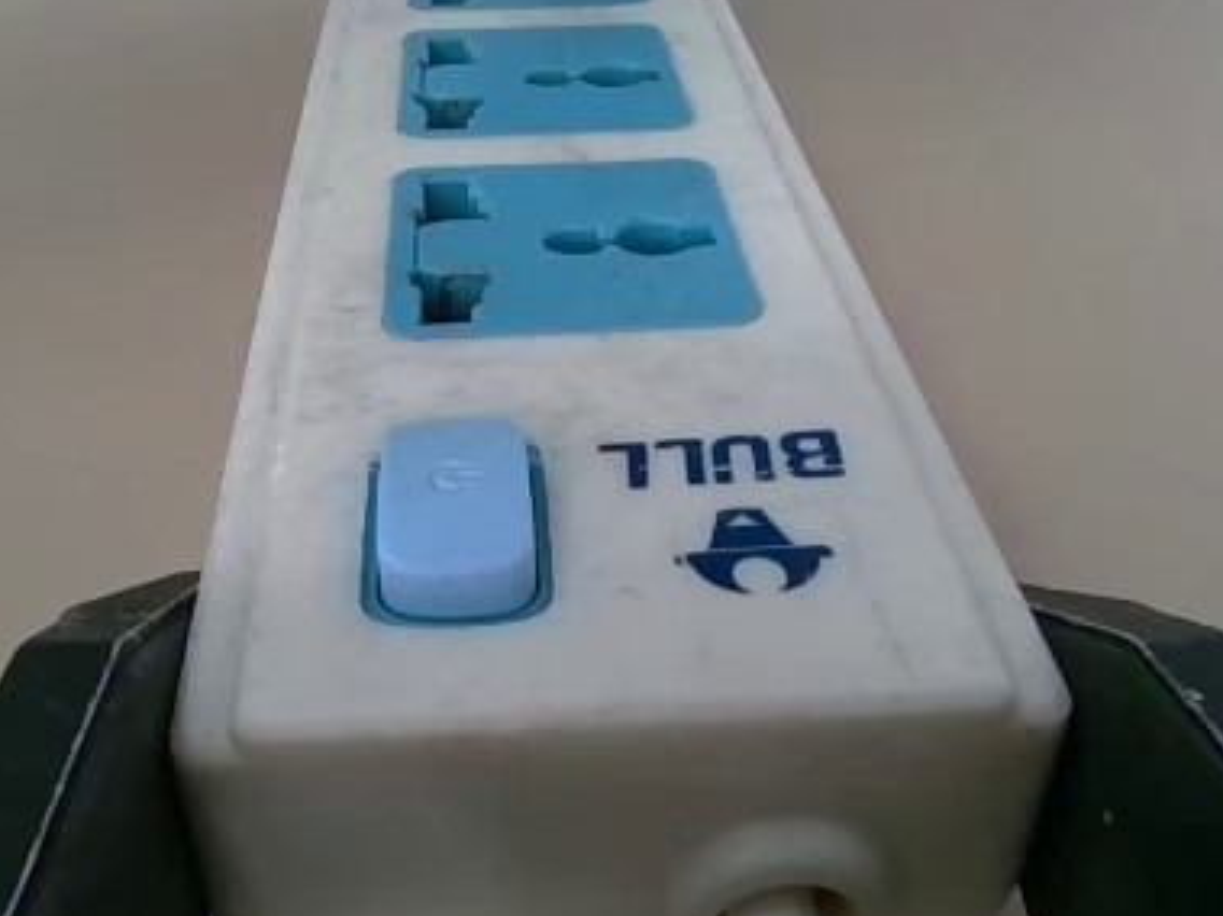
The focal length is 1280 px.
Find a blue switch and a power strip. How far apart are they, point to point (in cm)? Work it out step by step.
Blue switch: pixel (456, 537), depth ≈ 8.3 cm
Power strip: pixel (614, 624), depth ≈ 8.1 cm
Difference in the image plane ≈ 1.2 cm
Depth difference = 8.3 − 8.1 = 0.2 cm
Distance = √(difference in the image plane² + depth difference²) = √(1.2² + 0.2²) = 1.2 cm
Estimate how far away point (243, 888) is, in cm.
8.2
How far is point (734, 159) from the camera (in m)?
0.134
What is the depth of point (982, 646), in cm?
7.8
